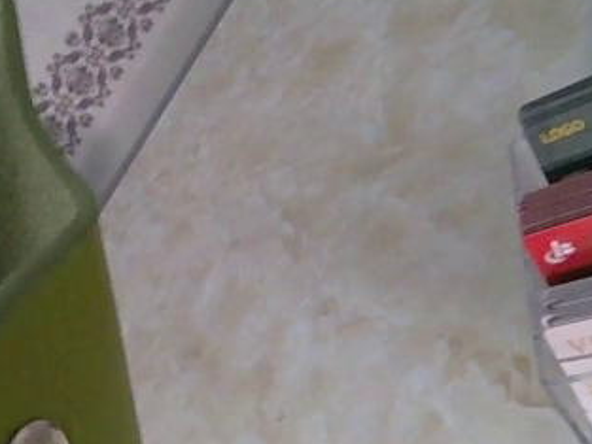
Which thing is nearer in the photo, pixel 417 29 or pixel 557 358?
pixel 557 358

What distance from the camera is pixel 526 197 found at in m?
0.284

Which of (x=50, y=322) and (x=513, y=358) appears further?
(x=513, y=358)

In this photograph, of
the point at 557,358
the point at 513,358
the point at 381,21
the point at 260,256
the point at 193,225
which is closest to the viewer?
the point at 557,358

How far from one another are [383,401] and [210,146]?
1.068 ft

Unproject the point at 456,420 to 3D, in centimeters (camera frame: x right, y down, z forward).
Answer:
(7.1, 8.9, 33.5)

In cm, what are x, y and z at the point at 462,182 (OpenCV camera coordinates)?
(8.8, -2.1, 40.8)

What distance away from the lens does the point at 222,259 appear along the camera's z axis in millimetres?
532

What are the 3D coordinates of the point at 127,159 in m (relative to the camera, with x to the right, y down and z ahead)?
(-0.172, -0.063, 0.751)

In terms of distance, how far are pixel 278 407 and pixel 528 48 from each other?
243 mm

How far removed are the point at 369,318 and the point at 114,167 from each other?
1.458ft

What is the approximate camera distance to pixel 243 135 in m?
0.604

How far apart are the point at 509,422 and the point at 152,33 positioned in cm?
60.3

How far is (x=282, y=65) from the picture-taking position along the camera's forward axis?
2.018 feet

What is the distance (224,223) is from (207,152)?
0.102 metres

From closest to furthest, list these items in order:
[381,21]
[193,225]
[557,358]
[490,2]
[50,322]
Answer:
[50,322] < [557,358] < [490,2] < [381,21] < [193,225]

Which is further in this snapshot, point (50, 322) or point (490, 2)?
point (490, 2)

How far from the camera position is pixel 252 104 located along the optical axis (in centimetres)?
61.6

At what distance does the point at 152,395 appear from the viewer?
50.6cm

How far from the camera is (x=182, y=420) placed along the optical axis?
0.469m

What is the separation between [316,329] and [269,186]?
14.5 centimetres

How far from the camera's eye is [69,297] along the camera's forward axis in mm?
86

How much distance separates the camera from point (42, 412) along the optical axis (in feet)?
0.266
